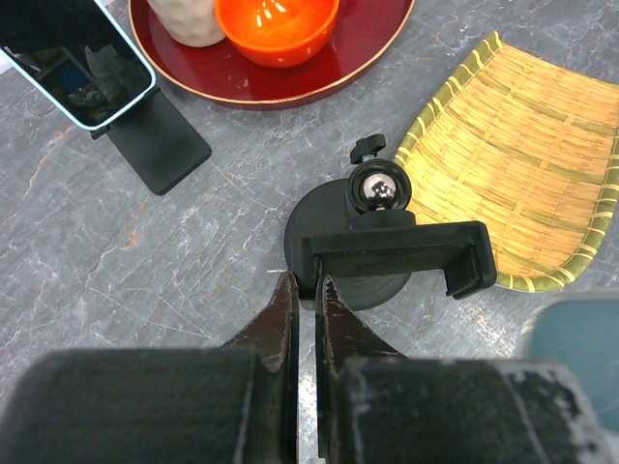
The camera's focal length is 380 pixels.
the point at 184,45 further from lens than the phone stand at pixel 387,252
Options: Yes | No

Yes

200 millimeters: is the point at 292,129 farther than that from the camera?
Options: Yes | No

Yes

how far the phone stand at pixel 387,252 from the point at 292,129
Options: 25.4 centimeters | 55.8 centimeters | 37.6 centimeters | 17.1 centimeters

25.4 centimeters

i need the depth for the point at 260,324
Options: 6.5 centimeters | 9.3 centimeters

9.3 centimeters

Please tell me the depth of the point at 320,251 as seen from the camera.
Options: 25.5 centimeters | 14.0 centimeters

14.0 centimeters

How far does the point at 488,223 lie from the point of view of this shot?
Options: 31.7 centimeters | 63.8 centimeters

31.7 centimeters

